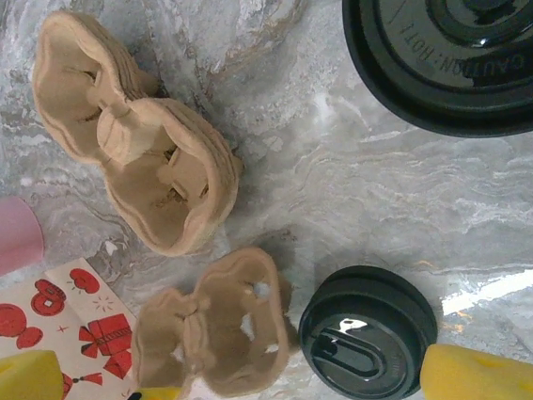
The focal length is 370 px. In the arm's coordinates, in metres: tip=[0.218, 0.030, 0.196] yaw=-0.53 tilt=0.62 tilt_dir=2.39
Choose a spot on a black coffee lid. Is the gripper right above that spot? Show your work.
Black coffee lid: pixel (368, 329)
Where the gripper would land: (403, 206)
Gap right in the picture ≈ -0.004 m
Gap up in the picture ≈ -0.071 m
Picture right, in the arm's axes = (cos(yaw), sin(yaw)) = (cos(-0.53), sin(-0.53)) = (0.863, -0.506)
Picture up, in the arm's axes = (-sin(yaw), cos(yaw)) = (0.506, 0.863)
Move = gap right * picture right + gap up * picture up = -0.004 * (0.863, -0.506) + (-0.071) * (0.506, 0.863) = (-0.039, -0.059) m
Target = tip + move = (0.218, 0.030) + (-0.039, -0.059) = (0.179, -0.029) m
Distance to move = sqrt((-0.039)^2 + (-0.059)^2) = 0.071 m
Lined up (within 0.02 m)? 0.071 >= 0.02, so no
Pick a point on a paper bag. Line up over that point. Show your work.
Paper bag: pixel (30, 329)
Where the gripper would land: (403, 206)
Gap right in the picture ≈ -0.317 m
Gap up in the picture ≈ -0.149 m
Picture right, in the arm's axes = (cos(yaw), sin(yaw)) = (cos(-0.53), sin(-0.53)) = (0.863, -0.506)
Picture up, in the arm's axes = (-sin(yaw), cos(yaw)) = (0.506, 0.863)
Move = gap right * picture right + gap up * picture up = -0.317 * (0.863, -0.506) + (-0.149) * (0.506, 0.863) = (-0.349, 0.032) m
Target = tip + move = (0.218, 0.030) + (-0.349, 0.032) = (-0.131, 0.062) m
Distance to move = sqrt((-0.349)^2 + 0.032^2) = 0.350 m
Lined up before the move (within 0.02 m)? 0.350 >= 0.02, so no
